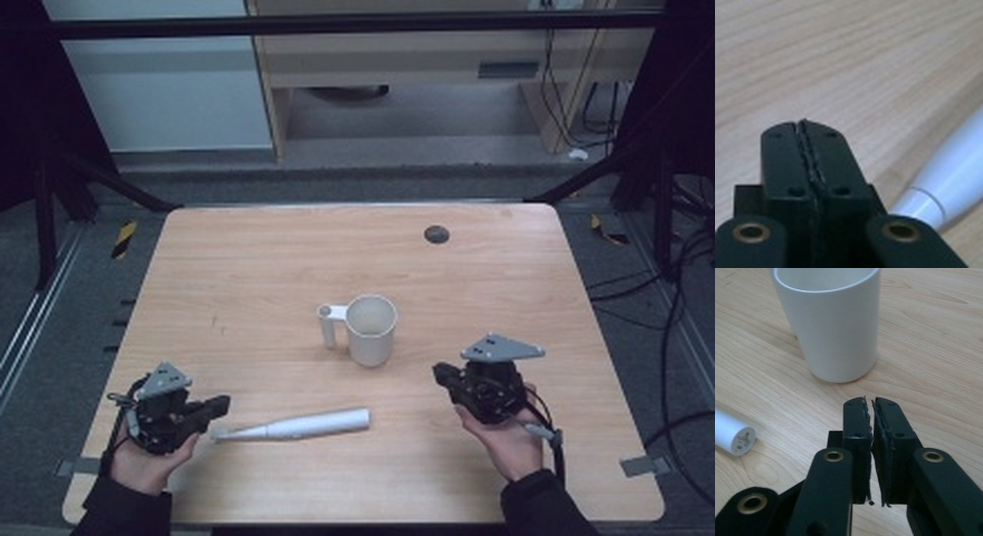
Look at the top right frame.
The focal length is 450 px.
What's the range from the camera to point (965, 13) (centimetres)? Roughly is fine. Roughly 24 centimetres.
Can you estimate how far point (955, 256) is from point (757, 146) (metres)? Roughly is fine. Roughly 0.11 metres.
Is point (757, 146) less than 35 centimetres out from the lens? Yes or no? Yes.
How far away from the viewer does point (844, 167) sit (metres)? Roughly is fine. Roughly 0.09 metres.
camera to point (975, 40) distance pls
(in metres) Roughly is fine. Roughly 0.23 metres.
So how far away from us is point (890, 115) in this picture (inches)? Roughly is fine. Roughly 8 inches.
